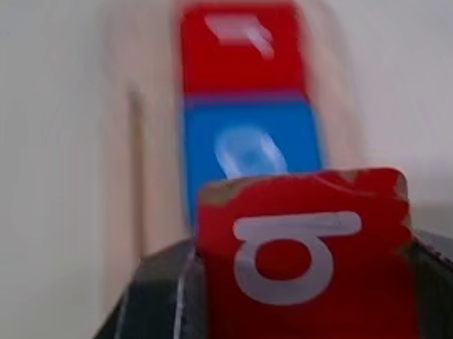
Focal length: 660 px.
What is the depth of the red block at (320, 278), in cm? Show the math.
True size ≈ 2.9 cm
Opposite edges: (208, 285), (412, 274)
Apparent size = √((412 − 208)² + (285 − 274)²) = 204 px
Depth = focal length × true size / apparent size = 660 × 2.9 / 204 = 9.4 cm
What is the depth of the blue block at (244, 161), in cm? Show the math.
True size ≈ 3.0 cm
Opposite edges: (185, 164), (322, 159)
Apparent size = √((322 − 185)² + (164 − 159)²) = 137 px
Depth = focal length × true size / apparent size = 660 × 3.0 / 137 = 14.5 cm
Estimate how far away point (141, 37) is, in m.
0.16
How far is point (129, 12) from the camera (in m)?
0.17
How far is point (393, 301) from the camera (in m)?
0.09
